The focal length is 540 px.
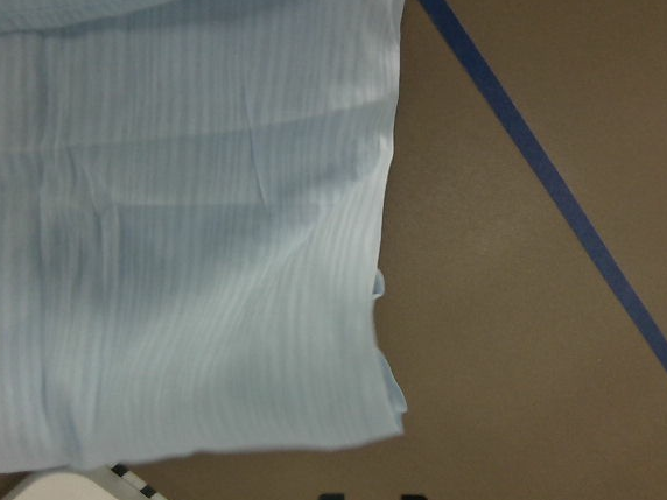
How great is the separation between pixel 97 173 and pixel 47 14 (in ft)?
0.210

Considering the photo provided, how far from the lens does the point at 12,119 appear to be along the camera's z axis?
8.51 inches

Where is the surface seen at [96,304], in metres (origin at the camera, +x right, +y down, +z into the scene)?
(-0.103, 0.024, 0.234)

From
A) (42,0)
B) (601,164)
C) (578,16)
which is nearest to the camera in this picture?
(42,0)

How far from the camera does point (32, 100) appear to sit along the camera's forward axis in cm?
21.6

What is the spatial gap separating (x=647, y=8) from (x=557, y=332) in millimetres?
169

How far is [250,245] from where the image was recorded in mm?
238

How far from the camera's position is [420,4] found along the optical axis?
23.7 centimetres

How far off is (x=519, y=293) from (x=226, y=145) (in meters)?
0.170

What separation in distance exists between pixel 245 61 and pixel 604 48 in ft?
0.564

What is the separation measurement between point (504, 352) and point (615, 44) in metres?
0.165

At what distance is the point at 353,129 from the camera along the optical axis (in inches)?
9.40

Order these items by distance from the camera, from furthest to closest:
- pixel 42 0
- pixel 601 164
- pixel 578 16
pixel 601 164 > pixel 578 16 > pixel 42 0

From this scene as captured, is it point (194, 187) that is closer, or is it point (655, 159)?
point (194, 187)

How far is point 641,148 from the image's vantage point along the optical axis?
0.278m

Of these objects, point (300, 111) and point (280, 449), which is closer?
point (300, 111)

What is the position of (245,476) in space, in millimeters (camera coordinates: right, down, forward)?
(-46, 119, 287)

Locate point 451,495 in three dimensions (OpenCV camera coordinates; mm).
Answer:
(69, 143, 317)

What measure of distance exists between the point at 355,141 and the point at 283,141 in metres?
0.032

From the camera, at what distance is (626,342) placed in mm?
310

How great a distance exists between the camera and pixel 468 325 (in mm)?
288

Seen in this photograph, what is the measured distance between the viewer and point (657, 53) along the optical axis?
26.4 cm

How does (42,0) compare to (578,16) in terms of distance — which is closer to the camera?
(42,0)
